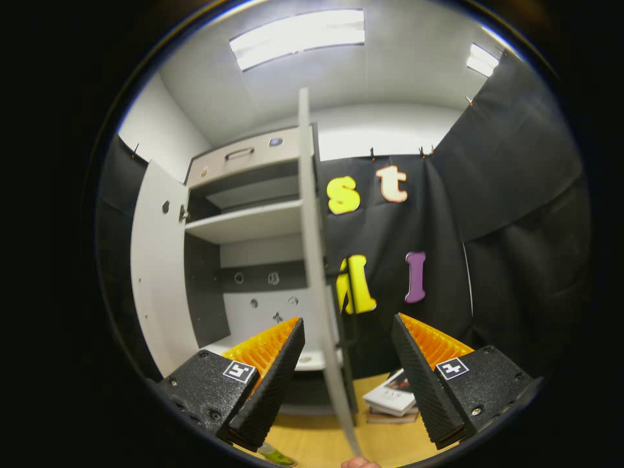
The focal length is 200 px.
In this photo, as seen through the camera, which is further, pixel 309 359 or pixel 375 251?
pixel 375 251

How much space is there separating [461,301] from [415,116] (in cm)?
173.8

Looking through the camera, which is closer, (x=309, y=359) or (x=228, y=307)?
(x=309, y=359)

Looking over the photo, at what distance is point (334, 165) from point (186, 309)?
3.605ft

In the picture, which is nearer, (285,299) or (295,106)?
(285,299)

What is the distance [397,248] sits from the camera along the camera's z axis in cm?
93.1

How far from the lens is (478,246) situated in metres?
0.741

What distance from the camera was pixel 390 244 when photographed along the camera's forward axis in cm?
93.9

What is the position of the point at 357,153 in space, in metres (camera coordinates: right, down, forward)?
(0.283, -0.624, 1.190)

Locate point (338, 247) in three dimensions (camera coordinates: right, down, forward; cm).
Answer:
(13.6, 7.6, 99.3)

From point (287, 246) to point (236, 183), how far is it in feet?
1.147

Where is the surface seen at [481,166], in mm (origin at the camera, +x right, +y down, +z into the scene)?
(743, -388, 570)

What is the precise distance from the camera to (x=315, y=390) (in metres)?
0.443

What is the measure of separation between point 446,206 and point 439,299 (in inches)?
23.62

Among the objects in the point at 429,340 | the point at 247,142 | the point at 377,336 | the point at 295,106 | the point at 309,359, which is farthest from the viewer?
the point at 295,106

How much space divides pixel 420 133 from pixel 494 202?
978 millimetres

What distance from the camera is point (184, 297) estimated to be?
532 millimetres

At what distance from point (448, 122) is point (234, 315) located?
7.598 feet

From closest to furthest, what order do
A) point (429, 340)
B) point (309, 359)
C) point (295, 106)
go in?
point (429, 340) < point (309, 359) < point (295, 106)

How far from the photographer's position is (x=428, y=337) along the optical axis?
89 mm

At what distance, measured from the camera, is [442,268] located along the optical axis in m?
0.860

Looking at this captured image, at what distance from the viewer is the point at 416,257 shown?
2.959 feet

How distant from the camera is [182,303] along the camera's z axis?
20.08 inches
